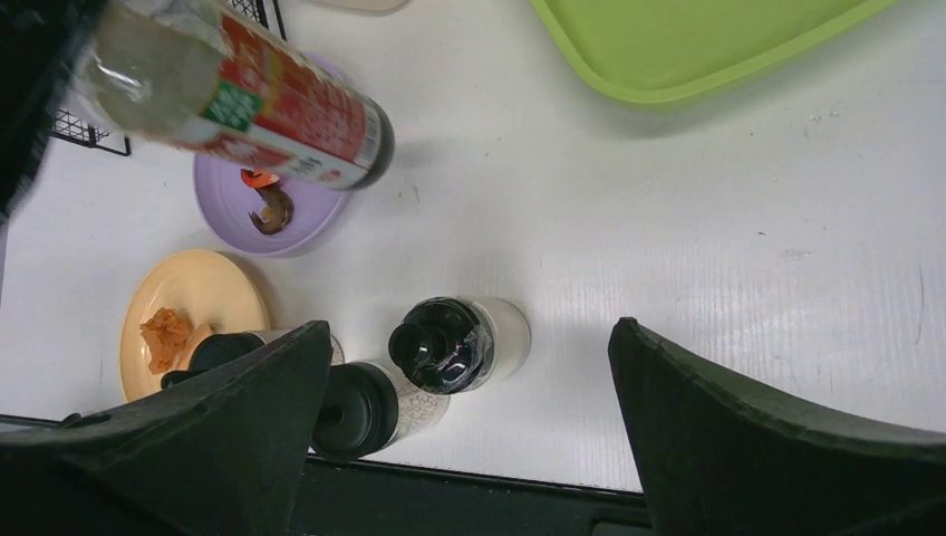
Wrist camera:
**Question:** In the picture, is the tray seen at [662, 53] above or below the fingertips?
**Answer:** above

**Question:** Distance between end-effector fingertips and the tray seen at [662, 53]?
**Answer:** 0.314m

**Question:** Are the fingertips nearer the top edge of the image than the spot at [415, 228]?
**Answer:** no

